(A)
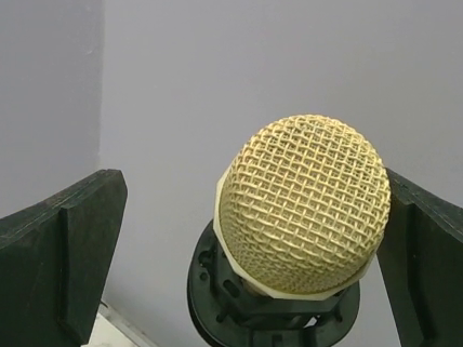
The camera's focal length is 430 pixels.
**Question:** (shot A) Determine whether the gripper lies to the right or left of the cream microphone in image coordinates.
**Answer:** left

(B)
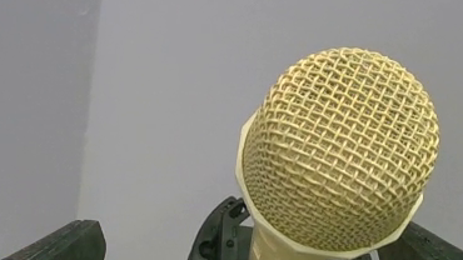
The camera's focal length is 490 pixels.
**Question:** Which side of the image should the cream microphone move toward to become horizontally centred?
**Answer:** left

